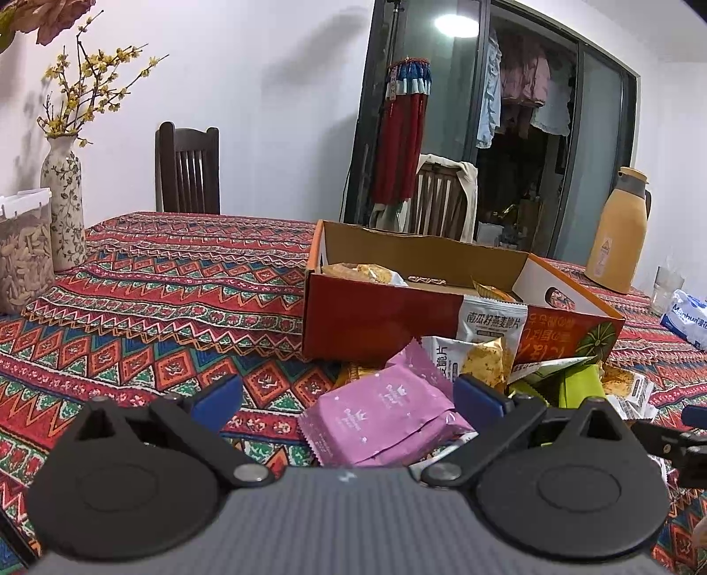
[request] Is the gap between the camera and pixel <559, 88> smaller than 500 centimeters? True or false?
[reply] True
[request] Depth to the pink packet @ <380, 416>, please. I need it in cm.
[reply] Roughly 17.6 centimeters.
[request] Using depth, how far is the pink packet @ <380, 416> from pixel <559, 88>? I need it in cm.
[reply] Looks like 336.2 centimeters.
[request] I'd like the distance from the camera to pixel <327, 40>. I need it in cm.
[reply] 152.9 centimeters from the camera.
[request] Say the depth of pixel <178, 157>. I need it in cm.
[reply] Somewhere near 81.0 centimeters.
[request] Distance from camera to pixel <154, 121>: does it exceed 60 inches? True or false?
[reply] False
